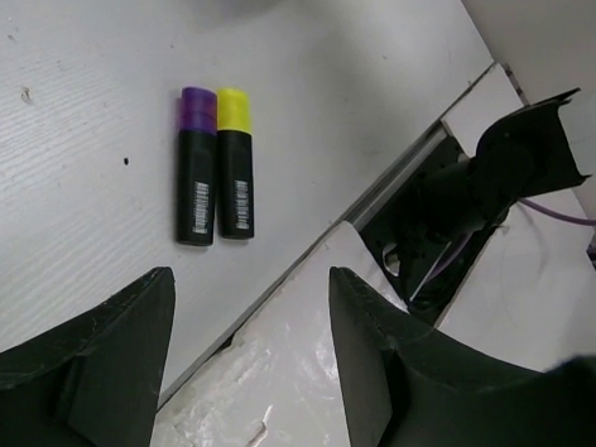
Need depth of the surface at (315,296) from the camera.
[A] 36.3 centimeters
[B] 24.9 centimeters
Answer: A
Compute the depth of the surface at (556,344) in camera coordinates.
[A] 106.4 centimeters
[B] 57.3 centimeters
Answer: B
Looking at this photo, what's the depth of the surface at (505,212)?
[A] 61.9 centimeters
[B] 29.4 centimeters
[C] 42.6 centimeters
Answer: C
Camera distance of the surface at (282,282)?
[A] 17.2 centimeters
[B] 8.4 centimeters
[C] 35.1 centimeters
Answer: C
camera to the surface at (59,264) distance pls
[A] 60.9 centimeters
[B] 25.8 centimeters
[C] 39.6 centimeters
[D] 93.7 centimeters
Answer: B
